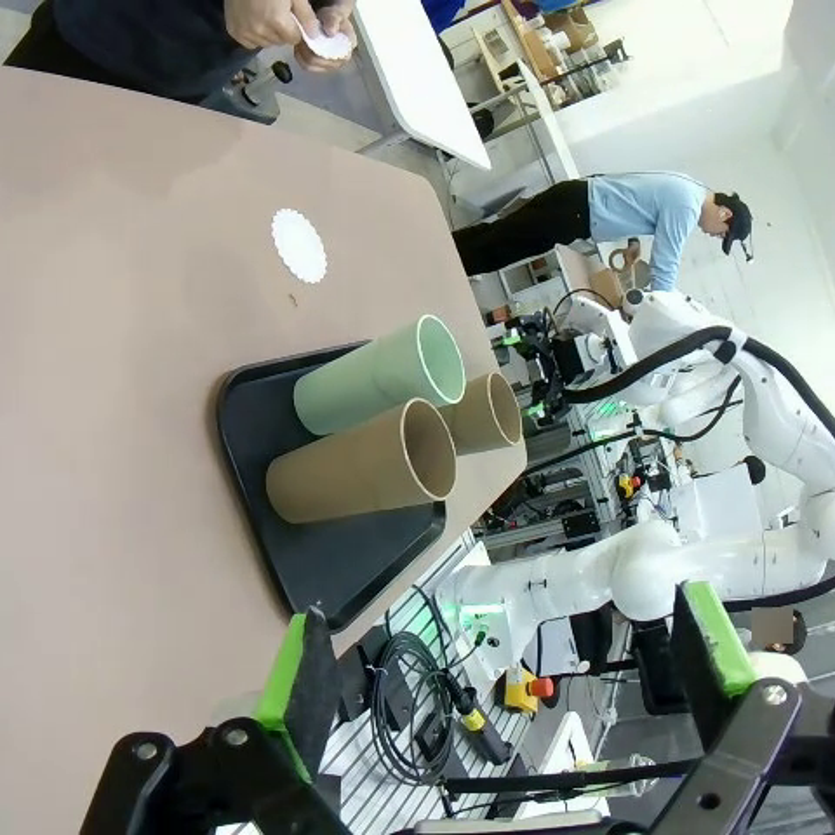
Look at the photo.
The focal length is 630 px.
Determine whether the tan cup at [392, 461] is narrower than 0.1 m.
yes
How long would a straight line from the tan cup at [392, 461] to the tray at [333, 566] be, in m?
0.184 m
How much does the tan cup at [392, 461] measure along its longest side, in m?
0.174 m
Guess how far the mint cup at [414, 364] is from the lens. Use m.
0.555 m
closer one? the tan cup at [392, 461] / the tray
the tan cup
